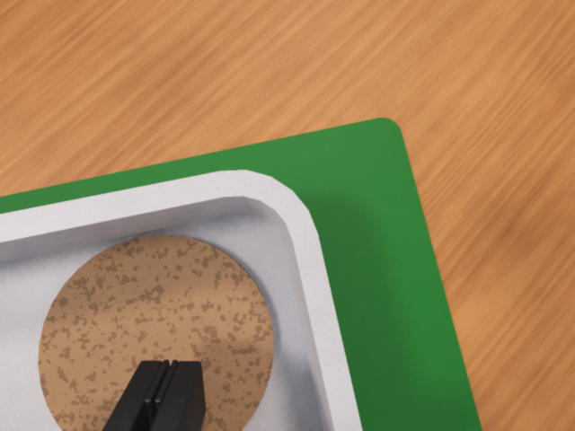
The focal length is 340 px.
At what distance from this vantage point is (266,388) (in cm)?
13.3

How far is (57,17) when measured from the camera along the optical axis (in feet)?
0.48

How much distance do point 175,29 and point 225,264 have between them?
0.11 meters

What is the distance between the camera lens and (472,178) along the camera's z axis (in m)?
0.15

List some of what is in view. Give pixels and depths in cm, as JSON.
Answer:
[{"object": "coaster", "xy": [155, 321], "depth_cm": 12.9}]

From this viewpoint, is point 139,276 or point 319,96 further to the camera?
point 319,96

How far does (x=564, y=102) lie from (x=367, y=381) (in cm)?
15.8

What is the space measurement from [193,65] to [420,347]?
0.15 metres

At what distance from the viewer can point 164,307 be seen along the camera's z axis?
0.13 metres

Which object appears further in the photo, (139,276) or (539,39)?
(539,39)

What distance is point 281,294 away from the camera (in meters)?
0.14

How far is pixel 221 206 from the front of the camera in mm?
114

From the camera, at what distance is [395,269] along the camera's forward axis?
14.5 cm

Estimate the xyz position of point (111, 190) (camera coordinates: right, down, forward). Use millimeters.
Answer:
(-72, -10, 139)

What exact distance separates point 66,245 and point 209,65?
93 mm

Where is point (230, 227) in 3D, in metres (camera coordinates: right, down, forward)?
(-0.023, 0.005, 0.138)

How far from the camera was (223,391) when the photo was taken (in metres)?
0.13
